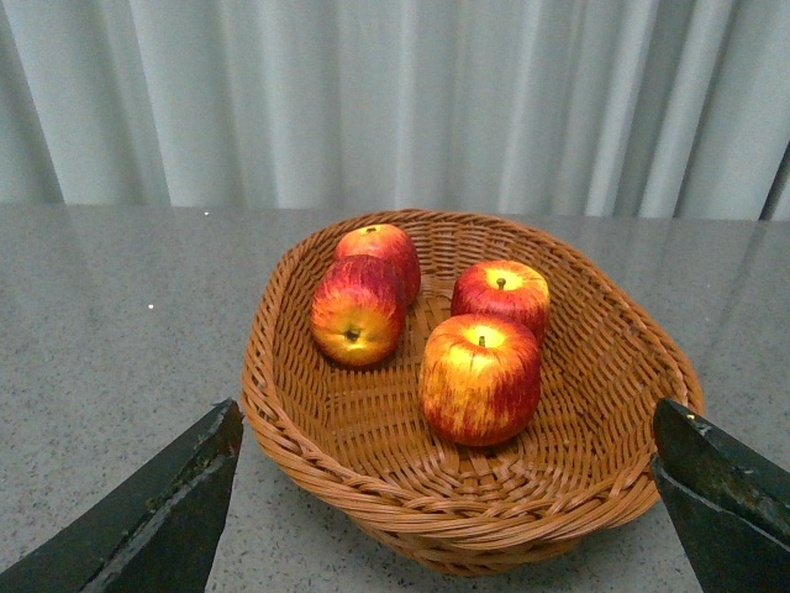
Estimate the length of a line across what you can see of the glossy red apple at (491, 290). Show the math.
Actual size ~ 6.6 cm
Endpoints: (456, 278), (549, 310)
Apparent size = sqrt((549 - 456)**2 + (310 - 278)**2) = 98 px
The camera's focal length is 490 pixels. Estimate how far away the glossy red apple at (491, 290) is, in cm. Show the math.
Depth = focal length * actual size / apparent size = 490 * 6.6 / 98 = 33.0 cm
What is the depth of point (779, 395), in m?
0.341
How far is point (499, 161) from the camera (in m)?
0.648
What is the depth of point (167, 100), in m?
0.597
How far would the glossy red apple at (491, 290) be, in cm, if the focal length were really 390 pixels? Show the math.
Depth = focal length * actual size / apparent size = 390 * 6.6 / 98 = 26.3 cm
